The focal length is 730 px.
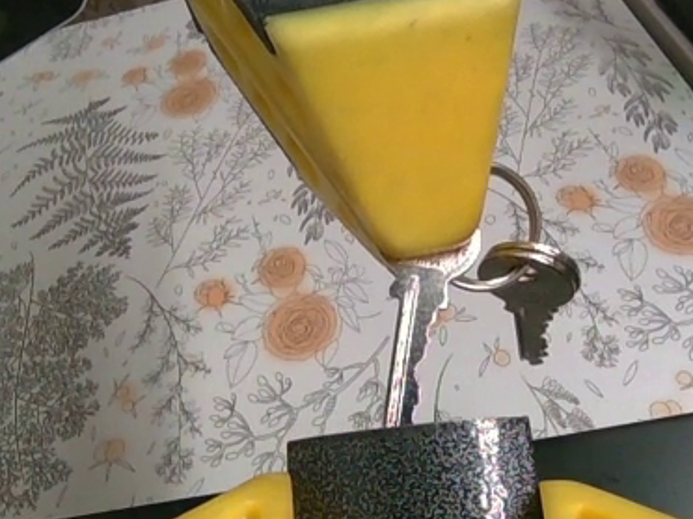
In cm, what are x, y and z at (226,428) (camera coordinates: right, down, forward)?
(-5.5, 7.9, 34.5)

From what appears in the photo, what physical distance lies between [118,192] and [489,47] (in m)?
0.401

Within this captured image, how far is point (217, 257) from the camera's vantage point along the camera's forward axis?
1.352 feet

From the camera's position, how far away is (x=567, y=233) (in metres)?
0.372

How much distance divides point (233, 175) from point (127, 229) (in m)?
0.070

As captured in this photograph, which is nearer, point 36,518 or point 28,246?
point 36,518

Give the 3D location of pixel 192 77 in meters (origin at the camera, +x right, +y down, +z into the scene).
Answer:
(-0.108, -0.129, 0.522)

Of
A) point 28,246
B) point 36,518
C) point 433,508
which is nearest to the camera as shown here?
point 433,508

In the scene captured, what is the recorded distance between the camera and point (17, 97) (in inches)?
21.61

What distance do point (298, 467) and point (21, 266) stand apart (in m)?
0.395

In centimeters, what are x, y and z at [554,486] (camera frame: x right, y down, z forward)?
(2.5, 2.7, 8.5)

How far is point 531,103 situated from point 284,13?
0.371 m

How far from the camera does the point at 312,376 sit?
13.85 inches

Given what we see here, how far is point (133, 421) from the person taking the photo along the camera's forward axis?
35.8cm

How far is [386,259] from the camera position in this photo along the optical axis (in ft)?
0.358

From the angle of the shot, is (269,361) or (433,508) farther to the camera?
(269,361)

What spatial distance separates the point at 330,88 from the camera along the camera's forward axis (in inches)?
3.75

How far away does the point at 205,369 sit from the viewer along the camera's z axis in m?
0.368

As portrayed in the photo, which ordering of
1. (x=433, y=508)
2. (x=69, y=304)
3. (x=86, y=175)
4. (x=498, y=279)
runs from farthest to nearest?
(x=86, y=175) > (x=69, y=304) > (x=498, y=279) > (x=433, y=508)

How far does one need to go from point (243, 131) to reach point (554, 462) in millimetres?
391

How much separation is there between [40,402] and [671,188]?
345mm

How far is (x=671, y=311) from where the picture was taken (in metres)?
0.332

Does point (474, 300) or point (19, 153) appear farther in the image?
point (19, 153)
